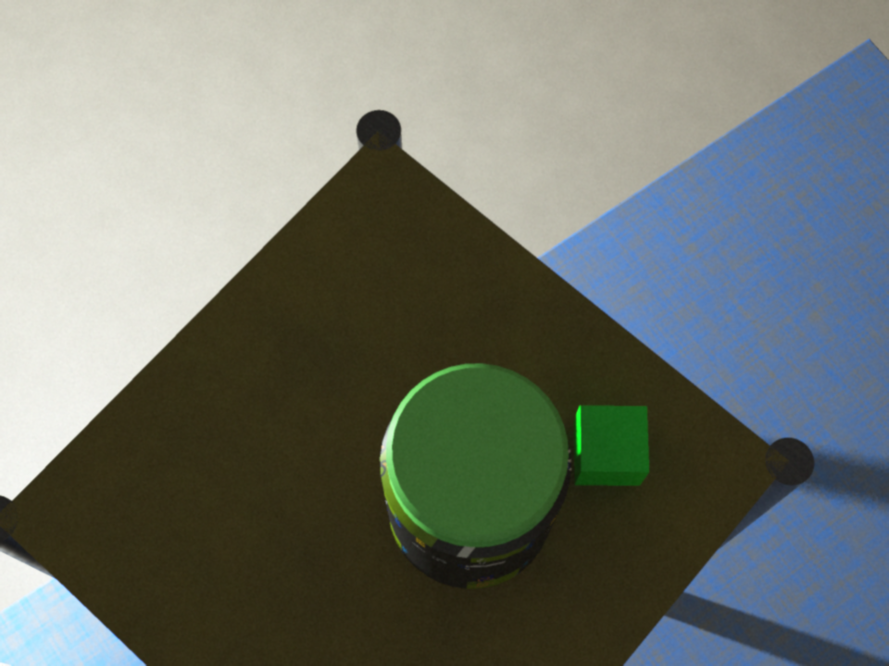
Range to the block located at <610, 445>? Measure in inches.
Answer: 20.8
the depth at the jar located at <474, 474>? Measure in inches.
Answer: 17.5
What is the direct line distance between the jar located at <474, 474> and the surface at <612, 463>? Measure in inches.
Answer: 3.9
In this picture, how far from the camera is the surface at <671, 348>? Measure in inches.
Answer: 40.1
